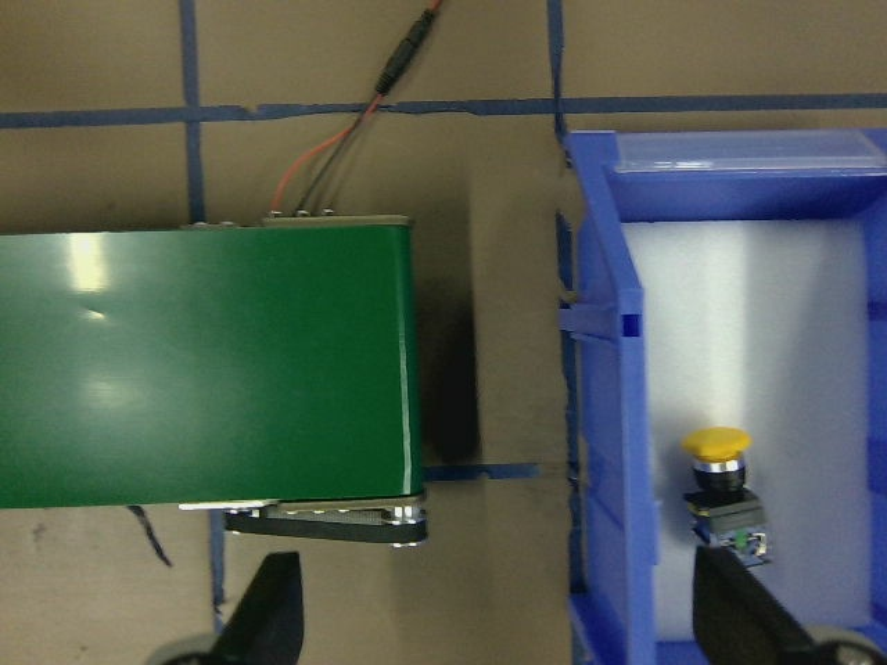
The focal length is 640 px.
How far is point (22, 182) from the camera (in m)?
0.410
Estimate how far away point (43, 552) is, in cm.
42.1
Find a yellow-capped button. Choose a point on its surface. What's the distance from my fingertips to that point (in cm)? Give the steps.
Where the fingertips would meet: at (493, 564), depth ≈ 16.0 cm
Yellow-capped button: at (713, 444), depth ≈ 38.3 cm
Ahead = object depth - fingertip depth = 38.3 - 16.0 = 22.3 cm
Right of the fingertips ≈ 14.7 cm
Down from the fingertips ≈ 0.9 cm
Distance = √(ahead² + right² + down²) = √(22.3² + 14.7² + 0.9²) = 26.7 cm
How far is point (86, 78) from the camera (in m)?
0.408
